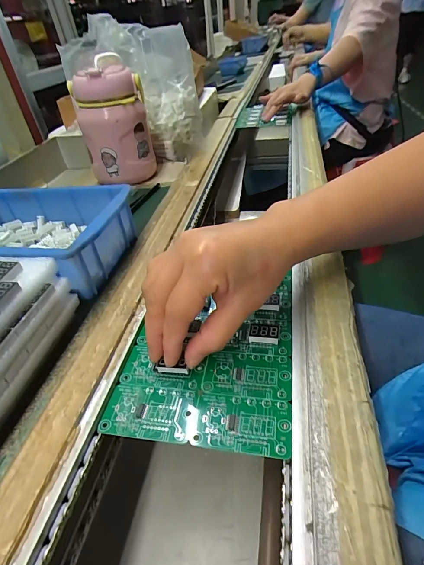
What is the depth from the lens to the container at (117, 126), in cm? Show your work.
Opposite edges: (95, 54), (132, 185)
Real size across the view ≈ 20.3 cm
Size in pixels = sqrt((132 - 95)^2 + (185 - 54)^2) = 136 px
Focal length ≈ 330 px
Depth = focal length * real size / size in pixels = 330 * 20.3 / 136 = 49.3 cm
